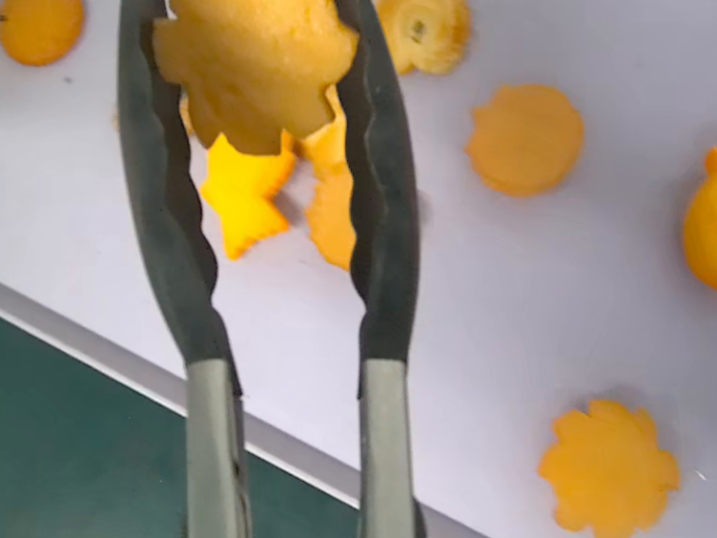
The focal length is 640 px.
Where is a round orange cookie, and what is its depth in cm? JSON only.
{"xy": [524, 148], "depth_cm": 24.0}
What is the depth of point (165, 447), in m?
0.263
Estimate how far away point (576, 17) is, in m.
0.255
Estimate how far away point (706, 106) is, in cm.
24.1
